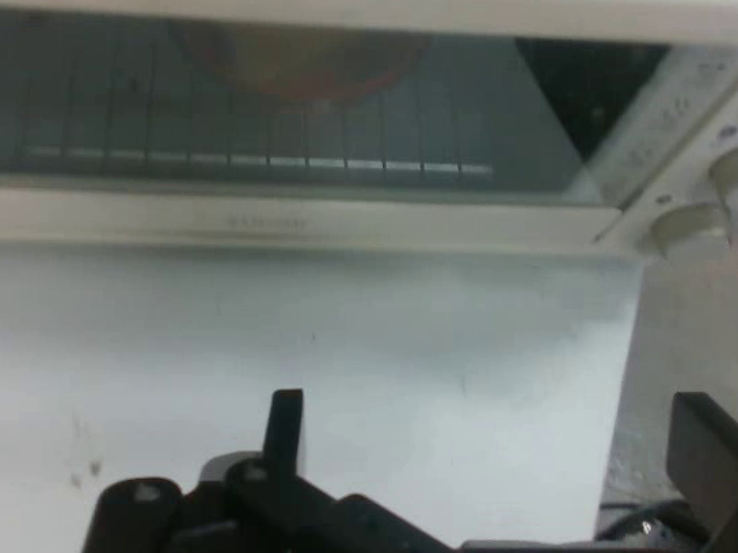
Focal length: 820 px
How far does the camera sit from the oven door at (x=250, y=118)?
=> 49.0 centimeters
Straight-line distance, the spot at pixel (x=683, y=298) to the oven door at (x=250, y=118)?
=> 92.5 centimeters
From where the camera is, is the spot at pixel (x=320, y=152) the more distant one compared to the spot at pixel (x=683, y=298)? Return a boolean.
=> False
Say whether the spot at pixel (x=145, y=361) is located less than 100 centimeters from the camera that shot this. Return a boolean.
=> True
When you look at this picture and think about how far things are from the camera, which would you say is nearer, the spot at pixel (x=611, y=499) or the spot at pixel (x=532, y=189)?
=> The spot at pixel (x=532, y=189)
